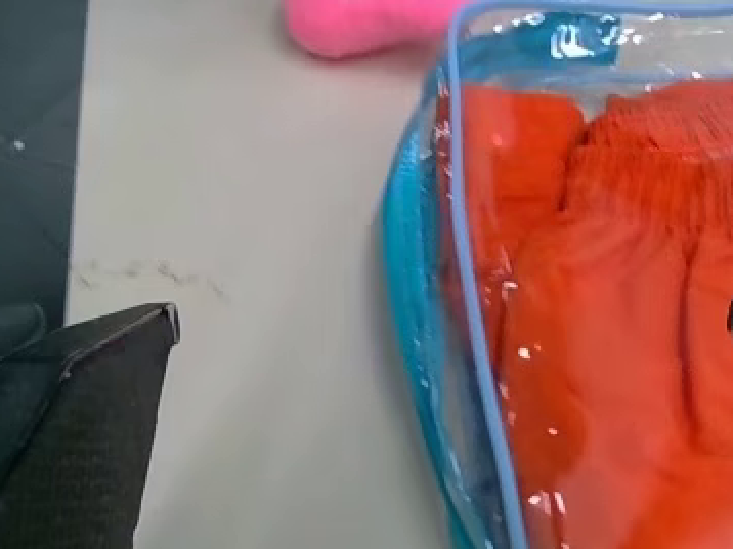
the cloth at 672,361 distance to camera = 0.211 m.
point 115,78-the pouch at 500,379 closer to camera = The pouch at 500,379.
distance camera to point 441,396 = 0.213 m.
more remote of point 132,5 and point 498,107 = Point 132,5.
